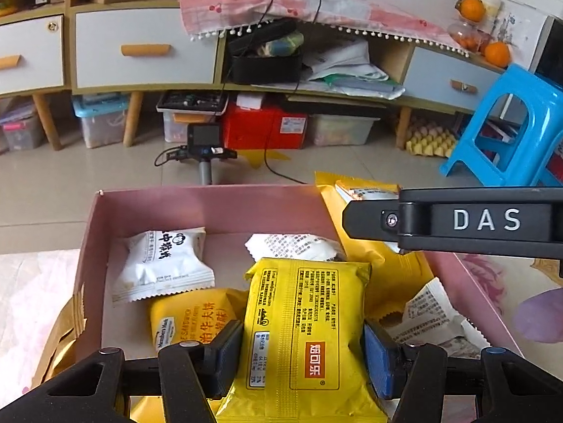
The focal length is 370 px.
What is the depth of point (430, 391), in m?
0.07
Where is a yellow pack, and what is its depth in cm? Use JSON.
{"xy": [301, 374], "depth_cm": 12.3}
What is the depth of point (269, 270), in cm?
15.3
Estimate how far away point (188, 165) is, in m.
0.92
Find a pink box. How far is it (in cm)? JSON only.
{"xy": [232, 213], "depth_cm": 27.7}
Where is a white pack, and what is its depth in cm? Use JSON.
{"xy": [290, 247], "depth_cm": 21.7}
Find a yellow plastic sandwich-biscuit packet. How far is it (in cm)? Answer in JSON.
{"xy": [397, 276], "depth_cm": 24.0}
